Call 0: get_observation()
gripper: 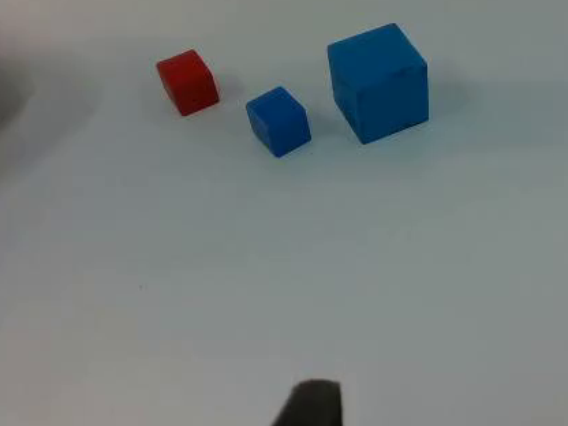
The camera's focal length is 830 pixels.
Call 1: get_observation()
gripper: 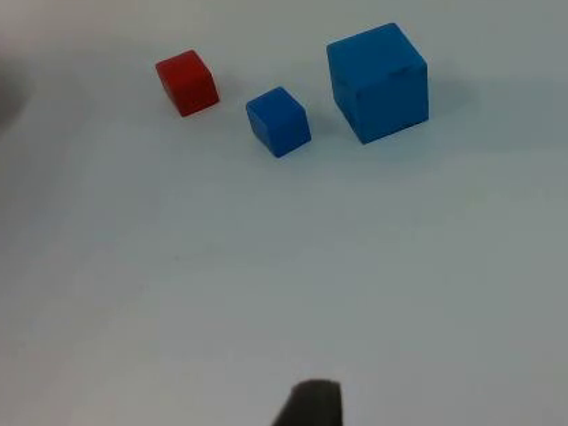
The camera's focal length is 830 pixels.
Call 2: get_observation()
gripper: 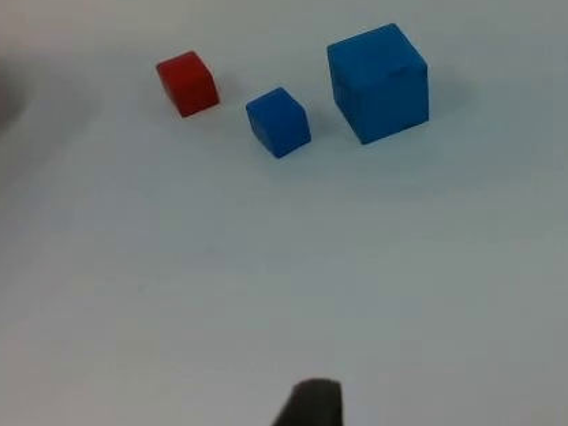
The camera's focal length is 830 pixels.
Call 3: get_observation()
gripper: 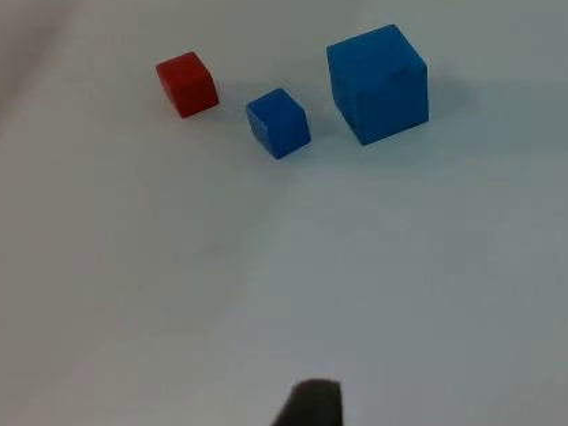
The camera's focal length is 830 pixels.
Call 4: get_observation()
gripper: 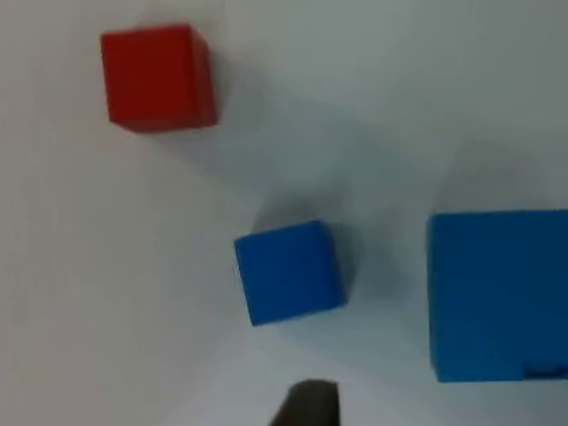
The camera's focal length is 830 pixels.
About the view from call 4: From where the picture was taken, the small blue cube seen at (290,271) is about 26.1 cm away.
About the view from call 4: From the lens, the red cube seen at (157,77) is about 26.9 cm away.
